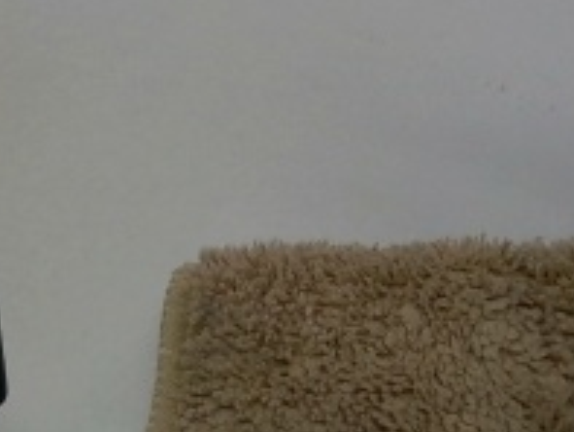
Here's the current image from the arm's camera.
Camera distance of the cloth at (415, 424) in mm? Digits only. 129
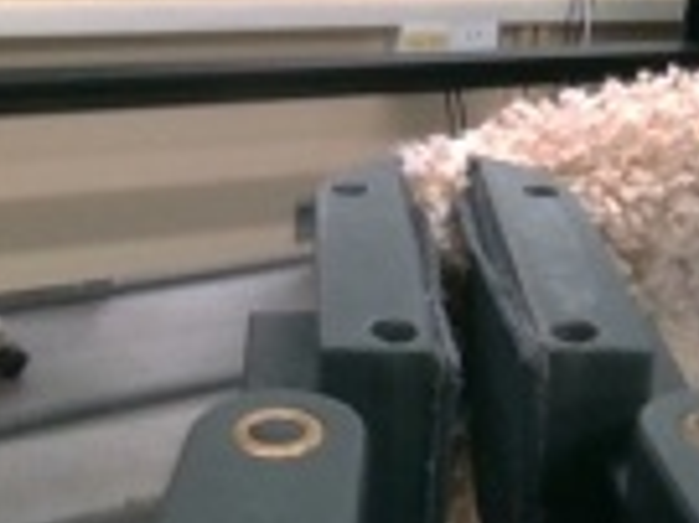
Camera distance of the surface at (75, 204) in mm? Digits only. 1471
